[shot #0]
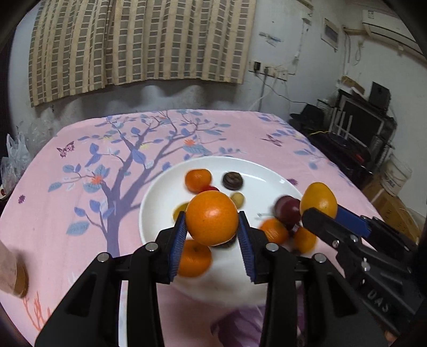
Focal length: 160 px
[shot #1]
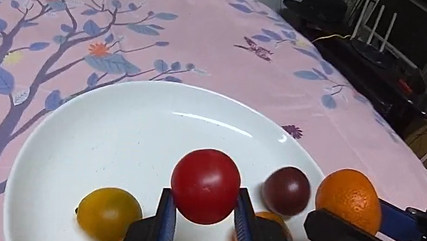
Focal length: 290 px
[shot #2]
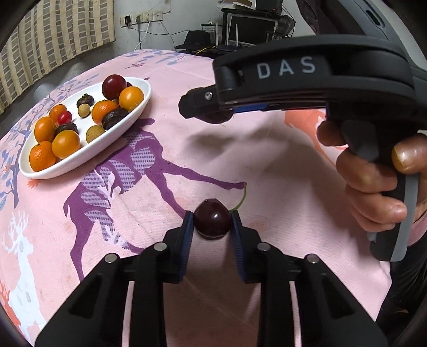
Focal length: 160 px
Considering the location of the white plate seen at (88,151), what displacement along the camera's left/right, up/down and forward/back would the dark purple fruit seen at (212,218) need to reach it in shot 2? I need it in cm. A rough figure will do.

12 cm left; 5 cm up; 2 cm forward.

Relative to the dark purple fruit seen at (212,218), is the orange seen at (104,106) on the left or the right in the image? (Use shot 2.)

Left.

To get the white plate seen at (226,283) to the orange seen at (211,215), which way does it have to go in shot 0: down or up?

Up.

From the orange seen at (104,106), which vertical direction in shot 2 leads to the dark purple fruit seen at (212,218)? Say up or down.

Down.

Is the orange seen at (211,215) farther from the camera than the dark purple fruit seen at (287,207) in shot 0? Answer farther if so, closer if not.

Closer.

